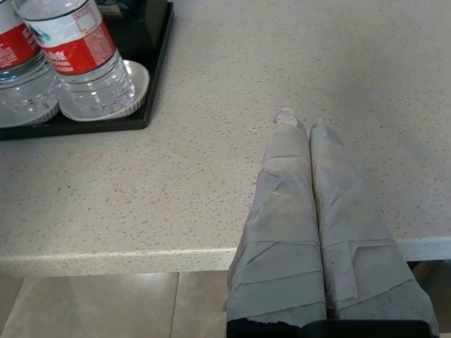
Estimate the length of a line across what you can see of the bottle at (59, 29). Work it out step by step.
Actual size: about 5.8 cm
Endpoints: (38, 41), (97, 9)
Size in the image = sqrt((97 - 38)^2 + (41 - 9)^2) = 67 px
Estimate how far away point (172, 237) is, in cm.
28.6
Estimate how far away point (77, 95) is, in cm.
36.6
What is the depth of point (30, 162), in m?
0.334
